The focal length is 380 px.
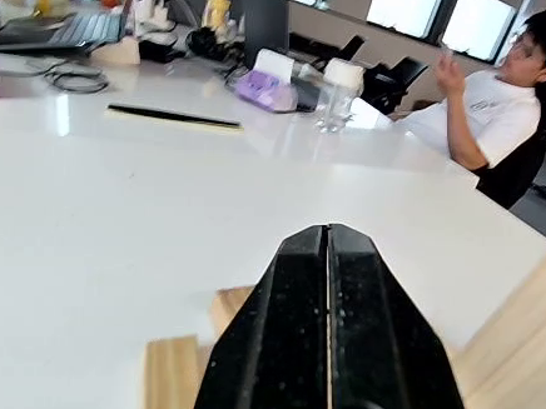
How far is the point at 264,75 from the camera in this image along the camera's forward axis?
0.881 meters

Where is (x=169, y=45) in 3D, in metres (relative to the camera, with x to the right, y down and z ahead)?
(-0.267, -0.418, 1.046)

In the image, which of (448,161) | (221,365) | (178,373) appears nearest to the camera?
(221,365)

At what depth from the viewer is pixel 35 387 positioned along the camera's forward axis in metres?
0.242

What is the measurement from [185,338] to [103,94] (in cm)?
57.1

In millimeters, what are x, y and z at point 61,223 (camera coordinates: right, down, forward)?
(-196, 18, 384)

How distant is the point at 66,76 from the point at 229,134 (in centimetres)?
31.1

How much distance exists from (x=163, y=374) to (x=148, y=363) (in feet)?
0.042

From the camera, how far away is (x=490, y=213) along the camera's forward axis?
681 millimetres

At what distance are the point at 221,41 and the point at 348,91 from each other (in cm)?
55.8

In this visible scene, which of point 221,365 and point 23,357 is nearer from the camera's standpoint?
point 221,365

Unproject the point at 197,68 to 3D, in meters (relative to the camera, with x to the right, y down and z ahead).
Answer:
(-0.199, -0.365, 1.053)

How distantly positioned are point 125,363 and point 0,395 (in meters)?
0.066

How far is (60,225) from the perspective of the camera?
380 millimetres

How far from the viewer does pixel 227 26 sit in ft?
4.387

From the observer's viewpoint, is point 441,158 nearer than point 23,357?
No

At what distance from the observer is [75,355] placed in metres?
0.265

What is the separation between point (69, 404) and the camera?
23.5cm

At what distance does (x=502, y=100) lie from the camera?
115.4 cm

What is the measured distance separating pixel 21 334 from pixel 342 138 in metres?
0.708

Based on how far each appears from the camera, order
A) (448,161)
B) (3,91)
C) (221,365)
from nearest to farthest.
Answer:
(221,365) → (3,91) → (448,161)

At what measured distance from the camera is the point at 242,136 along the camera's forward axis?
70.4cm
